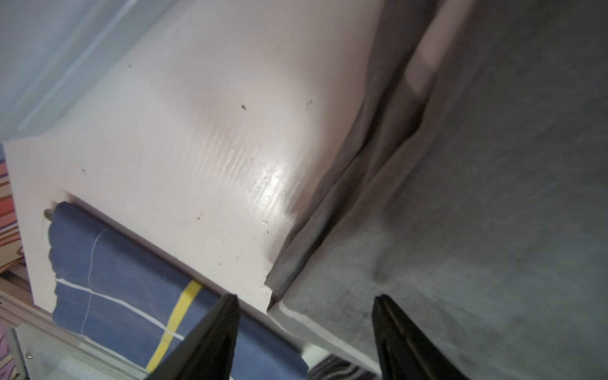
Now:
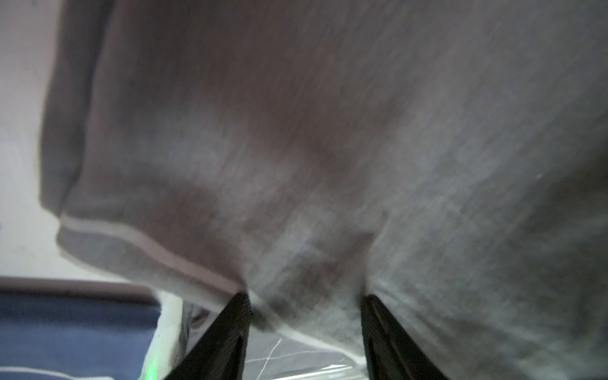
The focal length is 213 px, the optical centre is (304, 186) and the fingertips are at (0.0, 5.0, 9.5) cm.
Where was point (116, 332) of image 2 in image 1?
[285, 369]
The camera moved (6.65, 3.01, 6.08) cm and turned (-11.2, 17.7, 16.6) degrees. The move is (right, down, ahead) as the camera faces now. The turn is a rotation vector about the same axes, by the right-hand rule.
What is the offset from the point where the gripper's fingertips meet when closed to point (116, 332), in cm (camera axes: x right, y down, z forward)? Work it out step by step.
Match in image 1: (285, 369)
Lens distortion: small
Without the rotation = (285, 369) rotated by (11.2, -17.7, -16.6) degrees = (267, 319)
Shift in x = 267 − 116 = 151 px
Pixels from centre = 267 − 304 = -37 px
Depth = (focal length × move right − pixels from centre × move ahead) ÷ shift = (213 × 6.65 − (-37) × 6.08) ÷ 151 = (1416.45 − (-224.96)) ÷ 151 = 1641.41 ÷ 151 = 10.9 cm
Right of the camera ≈ -9.7 cm
Down from the camera ≈ 7.0 cm
From the fingertips = (right, down, depth) − fingertips = (-9.7, 7.0, 10.9) − (0.0, 5.0, 9.5) = (-9.7, 2.0, 1.4) cm
Would closing now pinch that exact spot? no
